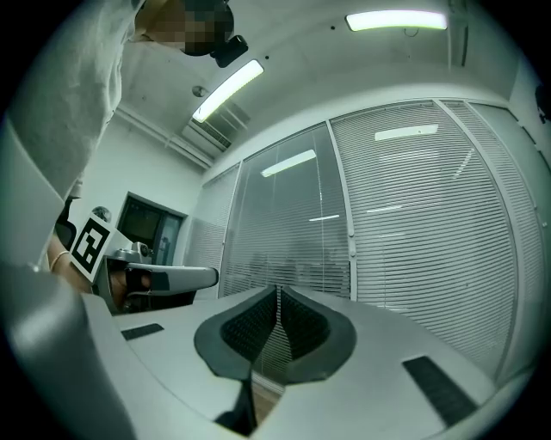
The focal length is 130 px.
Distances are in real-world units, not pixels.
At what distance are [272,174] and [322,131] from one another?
63.7cm

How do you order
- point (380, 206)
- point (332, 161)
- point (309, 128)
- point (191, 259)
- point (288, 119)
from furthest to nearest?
1. point (191, 259)
2. point (288, 119)
3. point (309, 128)
4. point (332, 161)
5. point (380, 206)

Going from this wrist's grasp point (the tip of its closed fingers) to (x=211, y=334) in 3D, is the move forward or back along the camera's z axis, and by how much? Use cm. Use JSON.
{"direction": "back", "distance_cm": 6.4}

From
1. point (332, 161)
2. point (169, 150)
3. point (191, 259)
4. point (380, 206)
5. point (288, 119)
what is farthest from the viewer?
point (169, 150)

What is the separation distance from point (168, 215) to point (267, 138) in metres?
2.354

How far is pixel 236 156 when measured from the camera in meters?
1.779

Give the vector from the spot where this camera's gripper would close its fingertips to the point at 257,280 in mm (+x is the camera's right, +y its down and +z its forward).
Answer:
(-140, 400, 818)

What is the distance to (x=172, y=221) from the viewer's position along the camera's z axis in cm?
220.6

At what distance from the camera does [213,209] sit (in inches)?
64.75

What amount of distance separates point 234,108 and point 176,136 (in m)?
1.202

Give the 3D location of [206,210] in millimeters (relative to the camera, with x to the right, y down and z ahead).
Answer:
(-1050, -145, 1776)

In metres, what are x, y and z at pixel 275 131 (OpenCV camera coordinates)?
(-0.017, -1.088, 1.405)

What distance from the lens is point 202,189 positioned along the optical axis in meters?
2.171

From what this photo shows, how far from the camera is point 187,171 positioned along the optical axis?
7.368 feet

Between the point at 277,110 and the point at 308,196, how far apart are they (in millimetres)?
1695

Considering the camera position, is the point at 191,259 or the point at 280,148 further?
the point at 191,259

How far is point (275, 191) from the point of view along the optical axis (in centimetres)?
112.2

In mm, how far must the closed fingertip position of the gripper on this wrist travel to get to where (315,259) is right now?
716

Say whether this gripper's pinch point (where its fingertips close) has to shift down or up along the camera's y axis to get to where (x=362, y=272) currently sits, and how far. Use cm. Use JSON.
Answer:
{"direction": "down", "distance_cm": 21.6}

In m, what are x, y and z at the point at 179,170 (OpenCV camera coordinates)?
(-1.937, -0.997, 2.123)

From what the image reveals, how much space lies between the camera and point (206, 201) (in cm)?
188.7

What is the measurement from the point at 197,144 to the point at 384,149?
2945mm

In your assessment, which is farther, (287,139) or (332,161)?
(287,139)

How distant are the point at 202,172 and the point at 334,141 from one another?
2.666m

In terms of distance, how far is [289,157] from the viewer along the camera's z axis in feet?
3.814

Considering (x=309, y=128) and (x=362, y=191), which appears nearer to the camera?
(x=362, y=191)

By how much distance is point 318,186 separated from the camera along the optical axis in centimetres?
90.0
